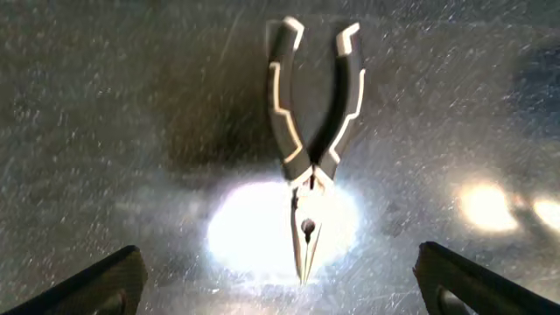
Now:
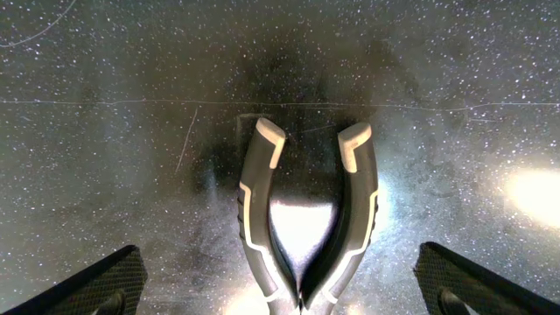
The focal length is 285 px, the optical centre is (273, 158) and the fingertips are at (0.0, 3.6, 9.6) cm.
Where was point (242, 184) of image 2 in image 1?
[273, 62]
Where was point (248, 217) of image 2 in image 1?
[277, 86]
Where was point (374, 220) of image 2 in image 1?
[363, 93]
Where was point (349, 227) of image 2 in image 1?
[347, 98]
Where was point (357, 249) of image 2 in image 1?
[353, 114]
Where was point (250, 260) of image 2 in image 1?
[276, 126]
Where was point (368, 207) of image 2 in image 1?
[359, 81]
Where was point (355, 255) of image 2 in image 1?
[351, 119]
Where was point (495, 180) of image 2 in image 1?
[439, 76]
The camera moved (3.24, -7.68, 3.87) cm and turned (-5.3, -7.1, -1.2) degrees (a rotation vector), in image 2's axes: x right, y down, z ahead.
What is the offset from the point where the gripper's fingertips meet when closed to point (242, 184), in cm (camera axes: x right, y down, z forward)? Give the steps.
Same point in image 1: (273, 62)
Lens distortion: small
Without the rotation = (273, 62) rotated by (5.3, 7.1, 1.2) degrees = (312, 31)
Shift in y = 31 − 184 = -153 px
Pixels from centre = 31 − 158 = -127 px
Depth = (focal length × move down − pixels from centre × move ahead) / shift = (285 × (-7.68) − (-127) × 3.87) / (-153) = (-2188.8 − (-491.49)) / (-153) = -1697.31 / (-153) = 11.1 cm
Right of the camera = (x − centre x) × depth / focal length = (242 − 273) × 11.1 / 285 = -1.2 cm
Down from the camera = (y − centre y) × depth / focal length = (184 − 158) × 11.1 / 285 = 1.0 cm
Offset = (right, down, depth) − fingertips = (-1.2, 1.0, 11.1) − (0.0, 3.6, 9.6) = (-1.2, -2.6, 1.5) cm
Is that point where the fingertips would close? no
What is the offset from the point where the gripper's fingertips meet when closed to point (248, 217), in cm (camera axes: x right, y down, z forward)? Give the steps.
Same point in image 1: (277, 86)
Lens distortion: small
Without the rotation = (277, 86) rotated by (5.3, 7.1, 1.2) degrees = (315, 57)
Shift in y = 57 − 217 = -160 px
Pixels from centre = 57 − 158 = -101 px
Depth = (focal length × move down − pixels from centre × move ahead) / shift = (285 × (-7.68) − (-101) × 3.87) / (-160) = (-2188.8 − (-390.87)) / (-160) = -1797.93 / (-160) = 11.2 cm
Right of the camera = (x − centre x) × depth / focal length = (248 − 273) × 11.2 / 285 = -1.0 cm
Down from the camera = (y − centre y) × depth / focal length = (217 − 158) × 11.2 / 285 = 2.3 cm
Offset = (right, down, depth) − fingertips = (-1.0, 2.3, 11.2) − (0.0, 3.6, 9.6) = (-1.0, -1.3, 1.6) cm
Is that point where the fingertips would close? no
